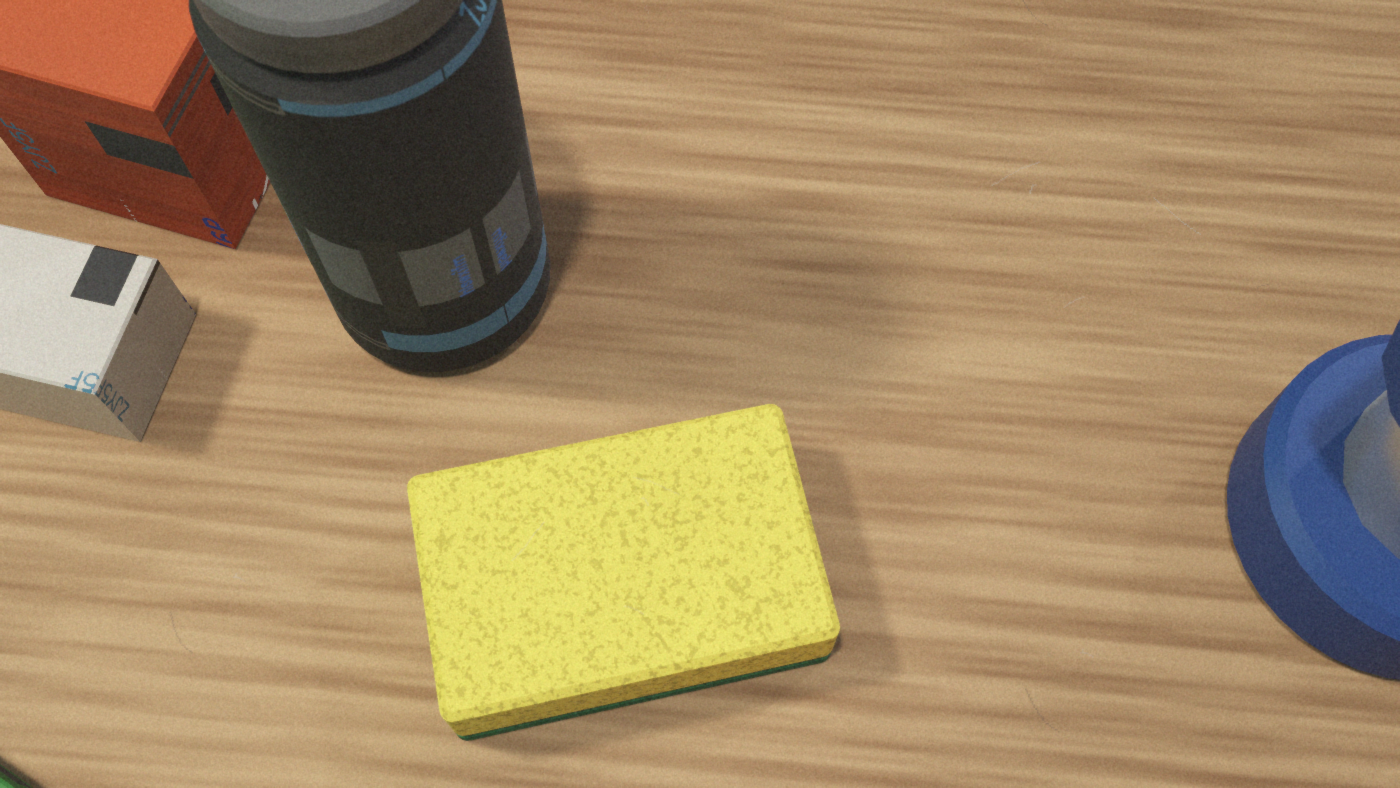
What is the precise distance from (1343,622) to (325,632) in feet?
0.851

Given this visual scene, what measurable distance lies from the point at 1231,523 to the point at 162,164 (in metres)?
0.305

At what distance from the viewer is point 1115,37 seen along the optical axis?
1.479 ft

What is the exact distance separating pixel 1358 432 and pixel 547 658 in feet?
0.683

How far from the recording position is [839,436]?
0.393 meters

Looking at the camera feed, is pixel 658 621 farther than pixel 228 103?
No

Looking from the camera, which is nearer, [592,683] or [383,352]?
[592,683]

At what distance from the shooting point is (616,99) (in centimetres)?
44.0

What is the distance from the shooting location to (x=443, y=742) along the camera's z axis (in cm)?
35.8

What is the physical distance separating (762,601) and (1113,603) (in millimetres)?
100

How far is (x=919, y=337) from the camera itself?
40.6cm

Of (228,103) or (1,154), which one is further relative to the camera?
(1,154)

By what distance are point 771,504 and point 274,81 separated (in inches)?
6.18

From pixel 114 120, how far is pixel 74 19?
0.028 m

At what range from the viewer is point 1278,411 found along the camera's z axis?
0.362m

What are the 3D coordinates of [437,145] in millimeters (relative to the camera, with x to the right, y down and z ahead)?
(-57, -54, 302)

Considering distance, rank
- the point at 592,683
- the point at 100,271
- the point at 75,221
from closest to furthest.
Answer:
the point at 592,683 < the point at 100,271 < the point at 75,221

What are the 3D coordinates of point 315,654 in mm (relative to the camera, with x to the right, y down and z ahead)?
(-101, 68, 367)

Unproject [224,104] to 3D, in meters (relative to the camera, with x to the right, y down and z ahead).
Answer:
(-0.131, -0.080, 0.386)

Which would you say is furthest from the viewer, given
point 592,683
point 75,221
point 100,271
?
point 75,221

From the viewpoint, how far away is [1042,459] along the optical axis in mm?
391

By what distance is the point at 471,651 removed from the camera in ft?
1.114

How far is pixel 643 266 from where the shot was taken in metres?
0.415
